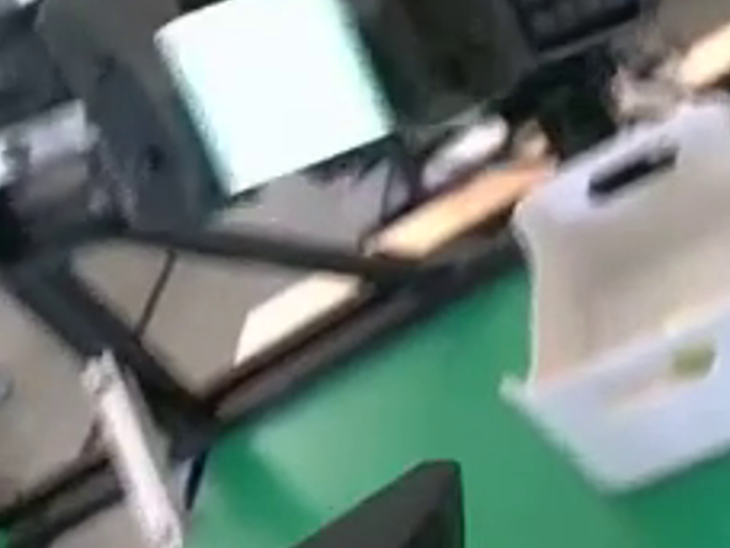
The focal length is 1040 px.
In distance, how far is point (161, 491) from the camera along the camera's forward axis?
729 millimetres

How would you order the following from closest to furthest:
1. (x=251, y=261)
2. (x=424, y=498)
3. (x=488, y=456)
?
(x=424, y=498) → (x=488, y=456) → (x=251, y=261)

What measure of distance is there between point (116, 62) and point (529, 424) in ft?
1.234

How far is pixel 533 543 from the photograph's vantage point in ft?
1.635

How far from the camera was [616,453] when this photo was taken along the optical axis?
46.4 centimetres

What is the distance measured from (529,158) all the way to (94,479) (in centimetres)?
40.2

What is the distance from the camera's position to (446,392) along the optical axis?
66.1 centimetres

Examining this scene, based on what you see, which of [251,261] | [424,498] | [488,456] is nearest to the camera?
[424,498]

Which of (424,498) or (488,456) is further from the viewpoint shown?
(488,456)

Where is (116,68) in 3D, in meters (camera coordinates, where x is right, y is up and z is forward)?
(-0.055, 0.047, 0.259)

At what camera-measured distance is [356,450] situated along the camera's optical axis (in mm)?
675

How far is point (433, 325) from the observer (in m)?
0.743

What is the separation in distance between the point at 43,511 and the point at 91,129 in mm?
574

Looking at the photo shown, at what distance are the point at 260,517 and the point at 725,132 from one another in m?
0.377

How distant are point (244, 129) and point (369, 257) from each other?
50.5cm

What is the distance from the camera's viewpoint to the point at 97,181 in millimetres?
284

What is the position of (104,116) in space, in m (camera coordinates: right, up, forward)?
(-0.059, 0.036, 0.263)

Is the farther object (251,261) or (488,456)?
(251,261)

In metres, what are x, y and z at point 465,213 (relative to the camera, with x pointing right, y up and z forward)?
(0.082, 0.047, 0.819)

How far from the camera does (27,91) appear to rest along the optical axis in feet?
0.952

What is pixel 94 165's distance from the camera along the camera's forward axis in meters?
0.283

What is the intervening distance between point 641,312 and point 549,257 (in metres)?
0.063

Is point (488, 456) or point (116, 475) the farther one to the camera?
point (116, 475)
